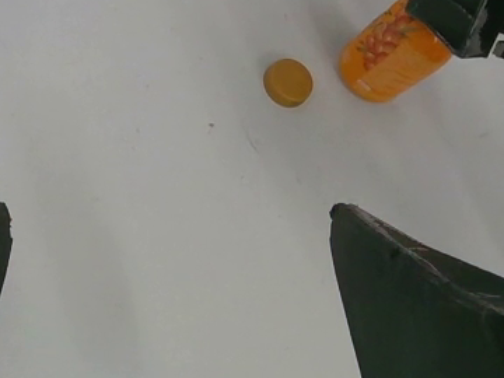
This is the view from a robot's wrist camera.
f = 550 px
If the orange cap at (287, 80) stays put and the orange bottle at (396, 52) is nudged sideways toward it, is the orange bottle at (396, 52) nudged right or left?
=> left
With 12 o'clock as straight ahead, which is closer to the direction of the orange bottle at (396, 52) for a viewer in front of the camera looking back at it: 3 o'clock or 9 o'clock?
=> 9 o'clock
